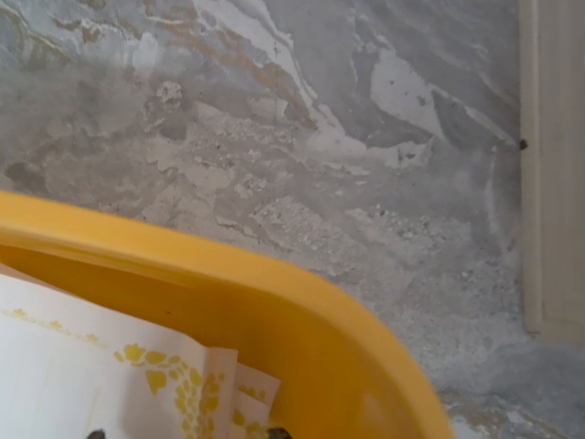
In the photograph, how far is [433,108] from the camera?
158 mm

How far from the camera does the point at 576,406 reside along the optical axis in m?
0.16

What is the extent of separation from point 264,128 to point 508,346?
118mm

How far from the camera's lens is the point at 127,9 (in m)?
0.13

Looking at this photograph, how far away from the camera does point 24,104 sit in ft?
0.36

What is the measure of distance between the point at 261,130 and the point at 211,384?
0.09 m

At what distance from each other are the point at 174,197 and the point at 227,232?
0.02m

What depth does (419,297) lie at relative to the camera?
14.8 centimetres

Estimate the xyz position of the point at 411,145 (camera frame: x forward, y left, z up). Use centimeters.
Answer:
(15.3, -4.1, 2.5)

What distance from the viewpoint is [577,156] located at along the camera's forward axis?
0.493ft

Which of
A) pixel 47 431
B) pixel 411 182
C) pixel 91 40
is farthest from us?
pixel 411 182

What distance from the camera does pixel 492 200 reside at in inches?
6.32

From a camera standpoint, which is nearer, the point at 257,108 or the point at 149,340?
the point at 149,340

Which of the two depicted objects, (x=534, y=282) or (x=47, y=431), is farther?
(x=534, y=282)

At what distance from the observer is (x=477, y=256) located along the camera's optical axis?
0.16m

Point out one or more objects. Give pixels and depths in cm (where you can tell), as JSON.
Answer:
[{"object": "yellow tub", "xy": [336, 355]}, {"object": "white paper", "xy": [11, 403], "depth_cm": 8.5}]

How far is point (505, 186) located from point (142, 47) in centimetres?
14.5

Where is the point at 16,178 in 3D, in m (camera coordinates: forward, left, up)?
(0.108, 0.099, 0.015)
